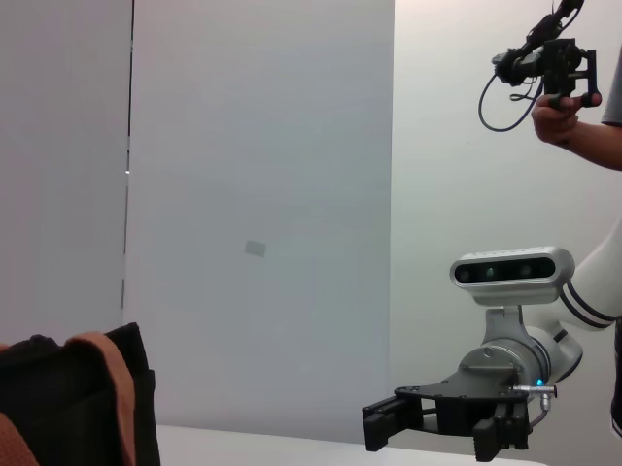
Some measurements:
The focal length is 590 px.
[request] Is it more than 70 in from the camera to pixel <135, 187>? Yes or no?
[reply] No
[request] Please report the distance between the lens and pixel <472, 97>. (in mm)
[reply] Around 1680 mm
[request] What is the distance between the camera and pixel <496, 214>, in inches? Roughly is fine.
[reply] Around 66 in
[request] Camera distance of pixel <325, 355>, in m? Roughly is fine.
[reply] Around 0.82 m
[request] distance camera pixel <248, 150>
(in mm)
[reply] Around 833 mm
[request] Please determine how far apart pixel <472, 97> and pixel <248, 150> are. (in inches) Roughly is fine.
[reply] Around 41 in
